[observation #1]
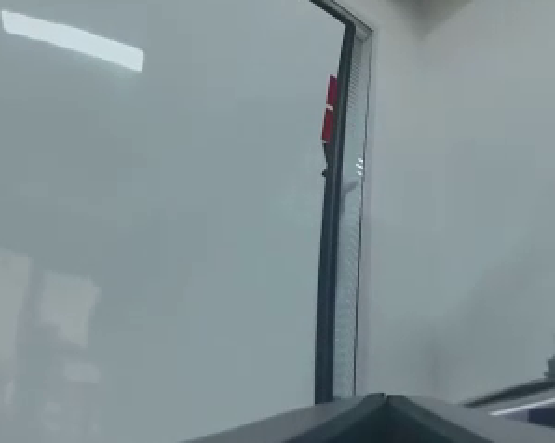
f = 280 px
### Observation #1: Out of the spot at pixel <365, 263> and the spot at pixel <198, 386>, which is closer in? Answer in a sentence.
The spot at pixel <198, 386> is closer.

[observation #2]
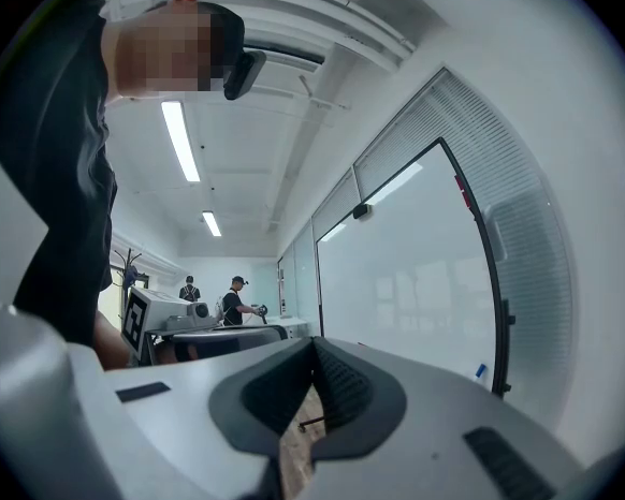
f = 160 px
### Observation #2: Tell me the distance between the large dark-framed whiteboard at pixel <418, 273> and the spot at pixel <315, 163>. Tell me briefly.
Best guess: 216.7 centimetres.

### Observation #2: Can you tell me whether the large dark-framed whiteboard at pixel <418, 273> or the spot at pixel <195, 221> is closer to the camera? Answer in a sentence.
The large dark-framed whiteboard at pixel <418, 273> is closest.

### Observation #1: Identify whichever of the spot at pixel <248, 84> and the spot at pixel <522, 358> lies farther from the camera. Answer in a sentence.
That's the spot at pixel <522, 358>.

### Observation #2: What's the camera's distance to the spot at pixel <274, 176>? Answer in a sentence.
The spot at pixel <274, 176> sits about 292.0 centimetres away.

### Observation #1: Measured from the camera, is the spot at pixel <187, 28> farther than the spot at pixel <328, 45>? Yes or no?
No

